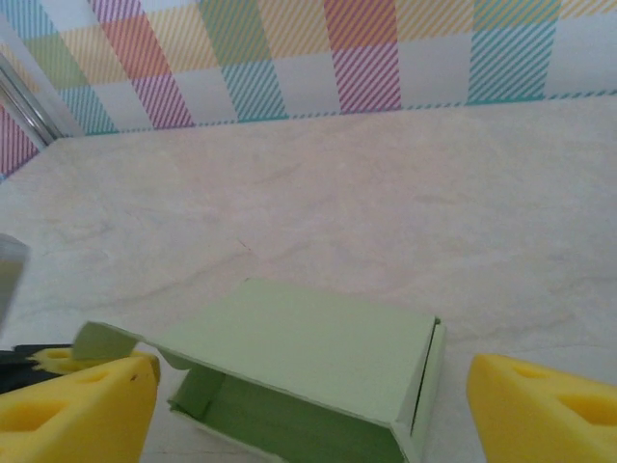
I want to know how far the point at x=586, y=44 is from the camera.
0.426 metres

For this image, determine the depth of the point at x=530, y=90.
0.473 metres

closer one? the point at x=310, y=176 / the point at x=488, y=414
The point at x=488, y=414

